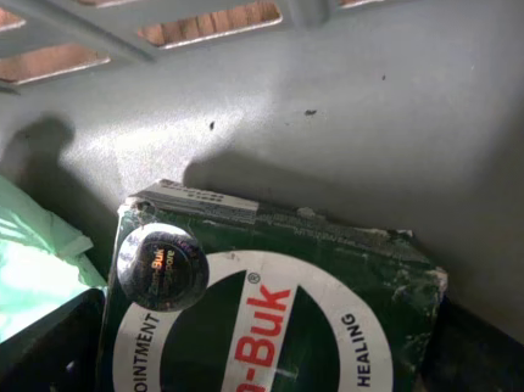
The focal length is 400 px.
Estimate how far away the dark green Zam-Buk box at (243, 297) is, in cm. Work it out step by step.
Actual size ≈ 6.1 cm
Edge pixels: (108, 283), (434, 319)
Size in the image = sqrt((434 - 108)^2 + (319 - 283)^2) = 328 px
Distance from the camera = focal length * actual size / size in the image = 400 * 6.1 / 328 = 7.4 cm
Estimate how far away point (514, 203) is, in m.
0.088
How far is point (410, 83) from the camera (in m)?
0.088
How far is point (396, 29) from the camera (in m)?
0.085
